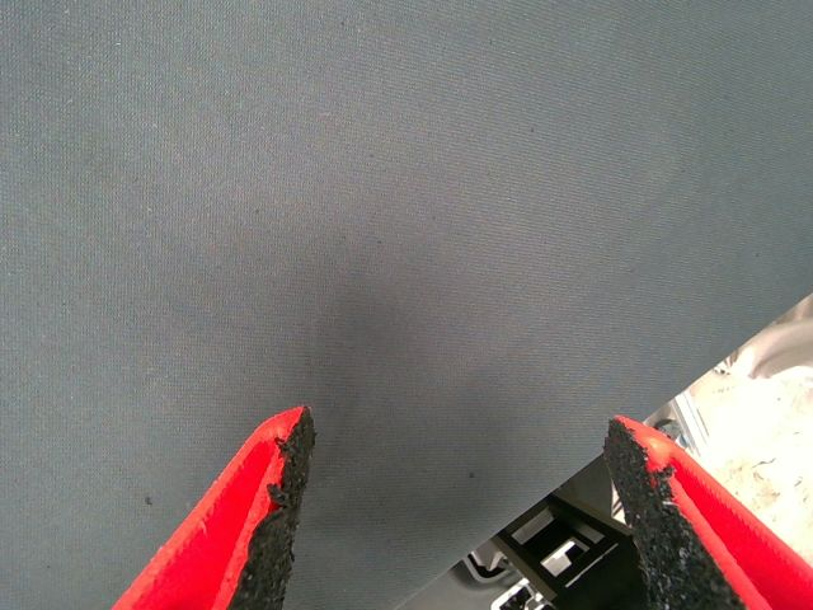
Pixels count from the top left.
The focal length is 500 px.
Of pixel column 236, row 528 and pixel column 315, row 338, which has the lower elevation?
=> Pixel column 315, row 338 is lower.
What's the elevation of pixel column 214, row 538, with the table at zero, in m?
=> It's 0.090 metres up.
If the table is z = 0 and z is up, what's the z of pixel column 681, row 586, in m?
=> It's 0.106 metres up.
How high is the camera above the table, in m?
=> The camera is at 0.158 metres.
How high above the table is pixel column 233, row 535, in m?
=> It's 0.088 metres up.
